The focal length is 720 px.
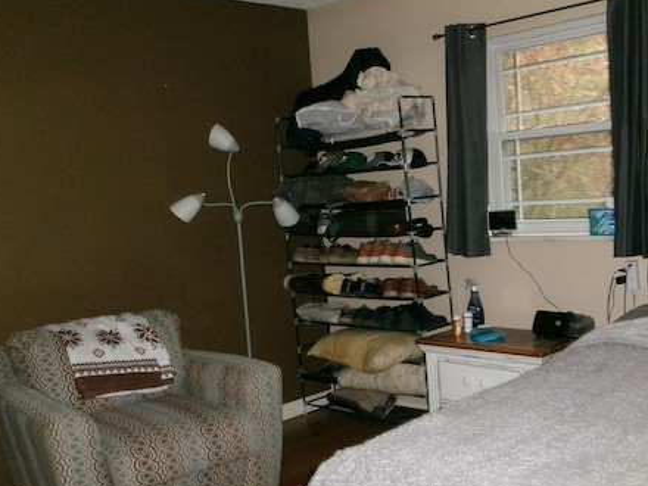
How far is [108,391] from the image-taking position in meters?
3.02

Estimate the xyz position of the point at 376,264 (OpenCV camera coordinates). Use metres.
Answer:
(0.28, 0.11, 3.84)

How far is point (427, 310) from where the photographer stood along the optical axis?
3957 mm

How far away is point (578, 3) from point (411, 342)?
181 centimetres

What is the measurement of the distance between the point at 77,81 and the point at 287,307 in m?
1.73

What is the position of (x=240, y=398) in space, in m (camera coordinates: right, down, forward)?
(-0.34, 0.64, 2.96)

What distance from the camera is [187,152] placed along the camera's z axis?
3.98 m

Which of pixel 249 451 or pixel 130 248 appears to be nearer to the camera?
pixel 249 451

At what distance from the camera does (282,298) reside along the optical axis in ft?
14.4

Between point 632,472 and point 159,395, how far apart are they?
2.33m

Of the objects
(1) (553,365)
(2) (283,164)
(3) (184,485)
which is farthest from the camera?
(2) (283,164)

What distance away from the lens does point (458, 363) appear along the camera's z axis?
337cm

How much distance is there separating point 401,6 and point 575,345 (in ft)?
7.81

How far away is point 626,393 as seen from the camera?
1.78 metres

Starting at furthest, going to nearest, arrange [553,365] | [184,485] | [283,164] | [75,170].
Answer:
[283,164] → [75,170] → [184,485] → [553,365]

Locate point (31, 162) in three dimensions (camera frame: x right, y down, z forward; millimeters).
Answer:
(-1359, -372, 3462)

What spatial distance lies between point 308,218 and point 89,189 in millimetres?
1257

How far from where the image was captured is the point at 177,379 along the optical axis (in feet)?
10.7

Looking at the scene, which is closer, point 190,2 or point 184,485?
point 184,485

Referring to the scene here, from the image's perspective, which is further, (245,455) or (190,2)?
(190,2)

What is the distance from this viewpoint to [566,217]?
3.54 metres

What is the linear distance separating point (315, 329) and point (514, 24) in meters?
2.16

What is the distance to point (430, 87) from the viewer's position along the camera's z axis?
12.9 feet
